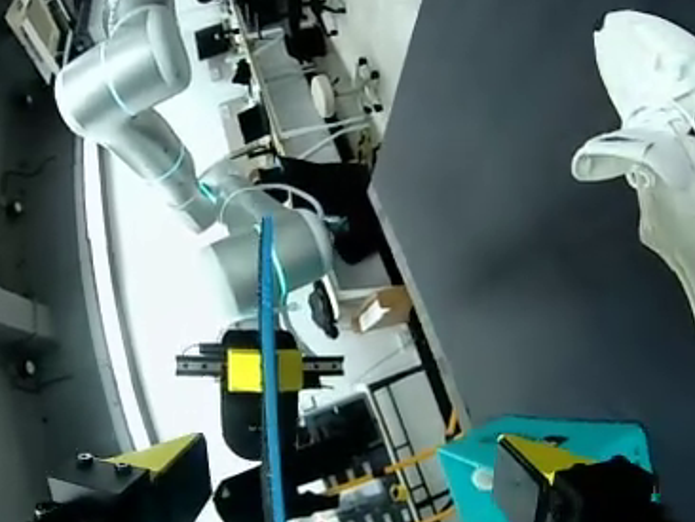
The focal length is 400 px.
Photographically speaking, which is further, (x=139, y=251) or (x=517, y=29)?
(x=139, y=251)

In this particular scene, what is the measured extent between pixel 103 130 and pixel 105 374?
2968mm

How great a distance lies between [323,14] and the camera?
322.5 cm

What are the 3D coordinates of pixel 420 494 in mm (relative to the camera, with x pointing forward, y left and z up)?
(2955, -622, -1976)

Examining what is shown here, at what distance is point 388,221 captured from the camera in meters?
1.076

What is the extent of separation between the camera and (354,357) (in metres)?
3.274

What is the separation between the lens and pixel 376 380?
3.215 m

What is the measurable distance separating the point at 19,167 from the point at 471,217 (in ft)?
14.394

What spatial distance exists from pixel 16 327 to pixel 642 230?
3226 millimetres

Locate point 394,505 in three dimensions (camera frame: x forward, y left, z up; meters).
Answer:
(2.506, -0.336, -1.769)

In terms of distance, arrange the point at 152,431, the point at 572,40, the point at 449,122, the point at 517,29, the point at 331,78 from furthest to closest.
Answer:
the point at 331,78 > the point at 152,431 > the point at 449,122 > the point at 517,29 > the point at 572,40

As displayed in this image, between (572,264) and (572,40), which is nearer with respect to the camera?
(572,40)

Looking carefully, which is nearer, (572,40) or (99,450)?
(572,40)

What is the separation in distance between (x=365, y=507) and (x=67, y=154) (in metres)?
4.195

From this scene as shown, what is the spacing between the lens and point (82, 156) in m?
3.234

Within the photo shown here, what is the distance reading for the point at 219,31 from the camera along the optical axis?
3.824 metres

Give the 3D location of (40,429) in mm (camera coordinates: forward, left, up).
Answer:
(2344, 2525, -1316)

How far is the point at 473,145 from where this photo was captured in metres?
0.572

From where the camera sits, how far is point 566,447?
1.340 ft

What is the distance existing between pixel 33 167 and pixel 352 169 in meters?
3.305

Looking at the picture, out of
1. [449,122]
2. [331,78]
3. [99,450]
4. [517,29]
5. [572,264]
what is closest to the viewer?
[517,29]

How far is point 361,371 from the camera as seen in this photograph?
10.654ft

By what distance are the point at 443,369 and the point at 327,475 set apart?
1.496 m
